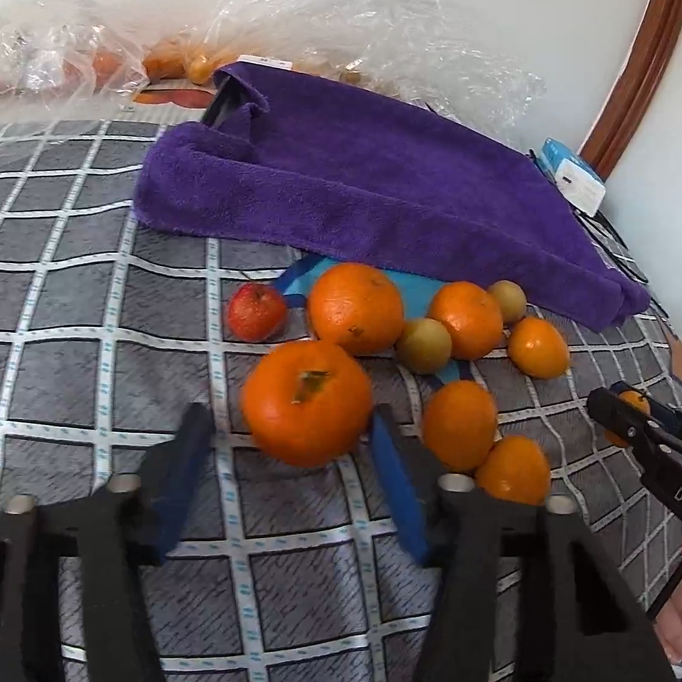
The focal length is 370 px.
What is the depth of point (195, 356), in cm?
13.7
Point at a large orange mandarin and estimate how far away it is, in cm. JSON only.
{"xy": [306, 398], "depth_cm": 10.3}
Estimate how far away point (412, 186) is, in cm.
25.6
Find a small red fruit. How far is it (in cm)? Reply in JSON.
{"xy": [256, 308], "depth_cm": 13.9}
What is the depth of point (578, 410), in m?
0.17
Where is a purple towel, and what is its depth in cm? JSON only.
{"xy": [343, 172], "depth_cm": 24.2}
